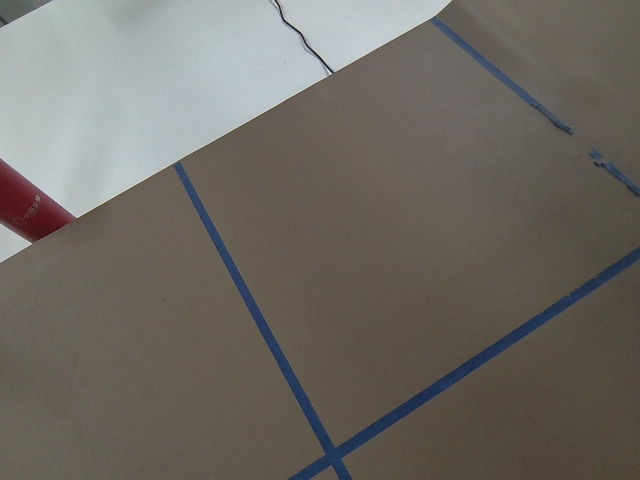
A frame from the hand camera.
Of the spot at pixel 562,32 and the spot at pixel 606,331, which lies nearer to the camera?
The nearer one is the spot at pixel 606,331.
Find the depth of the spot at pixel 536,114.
Roughly 21.3 inches.
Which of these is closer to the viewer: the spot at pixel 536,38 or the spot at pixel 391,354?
The spot at pixel 391,354, I think.
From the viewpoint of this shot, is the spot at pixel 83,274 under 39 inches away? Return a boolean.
True
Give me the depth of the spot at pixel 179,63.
The camera is 33.1 inches from the spot at pixel 179,63.
